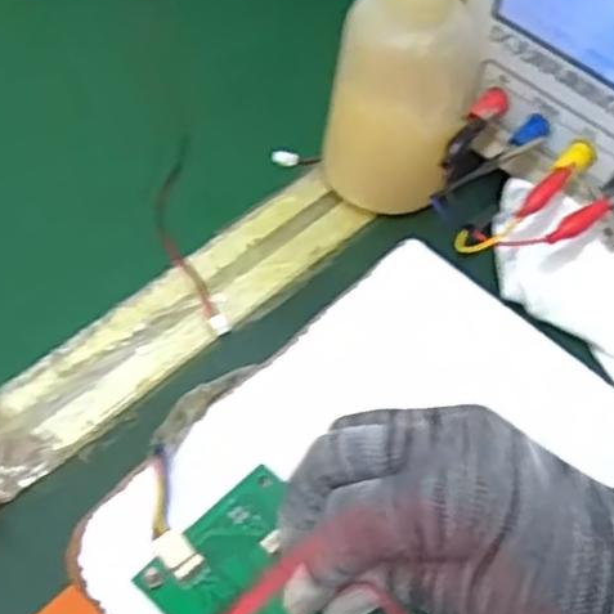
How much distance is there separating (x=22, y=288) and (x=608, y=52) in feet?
1.214

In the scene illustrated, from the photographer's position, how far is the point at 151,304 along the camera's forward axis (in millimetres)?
390

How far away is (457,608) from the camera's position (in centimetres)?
25.5

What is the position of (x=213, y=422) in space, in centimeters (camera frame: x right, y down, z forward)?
(-3.7, 4.7, 33.8)

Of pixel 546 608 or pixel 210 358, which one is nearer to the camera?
pixel 546 608

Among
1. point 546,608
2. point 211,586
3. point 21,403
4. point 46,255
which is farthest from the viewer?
point 46,255

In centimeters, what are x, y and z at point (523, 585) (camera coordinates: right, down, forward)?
(6.6, 8.6, 24.9)

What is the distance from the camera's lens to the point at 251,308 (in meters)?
0.391

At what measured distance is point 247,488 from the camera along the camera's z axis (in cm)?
32.0

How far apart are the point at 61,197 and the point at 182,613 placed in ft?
1.129

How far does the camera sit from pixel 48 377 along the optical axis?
14.34 inches

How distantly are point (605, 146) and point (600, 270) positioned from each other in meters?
0.057

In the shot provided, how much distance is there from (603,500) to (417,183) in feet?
0.620

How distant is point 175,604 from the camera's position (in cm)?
29.2

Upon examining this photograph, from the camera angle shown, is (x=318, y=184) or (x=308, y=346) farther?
(x=318, y=184)

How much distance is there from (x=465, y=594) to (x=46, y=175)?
412 mm

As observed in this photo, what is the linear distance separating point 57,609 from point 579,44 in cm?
31.3

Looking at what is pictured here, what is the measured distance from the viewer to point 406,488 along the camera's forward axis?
0.253 meters

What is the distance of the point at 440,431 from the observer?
0.874ft

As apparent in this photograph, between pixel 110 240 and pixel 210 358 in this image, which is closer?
pixel 210 358

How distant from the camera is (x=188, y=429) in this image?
331 millimetres

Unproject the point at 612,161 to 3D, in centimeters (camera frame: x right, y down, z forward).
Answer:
(14.3, -6.7, 39.7)

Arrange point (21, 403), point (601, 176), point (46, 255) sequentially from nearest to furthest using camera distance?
point (21, 403), point (601, 176), point (46, 255)
